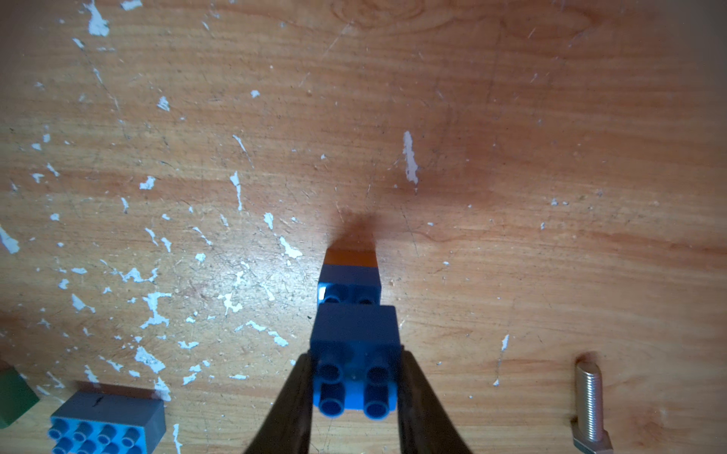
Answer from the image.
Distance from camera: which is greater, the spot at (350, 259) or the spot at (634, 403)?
spot at (634, 403)
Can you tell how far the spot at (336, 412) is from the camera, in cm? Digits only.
9.2
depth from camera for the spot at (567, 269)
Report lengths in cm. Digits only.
16.7
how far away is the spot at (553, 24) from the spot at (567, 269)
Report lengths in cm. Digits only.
13.4
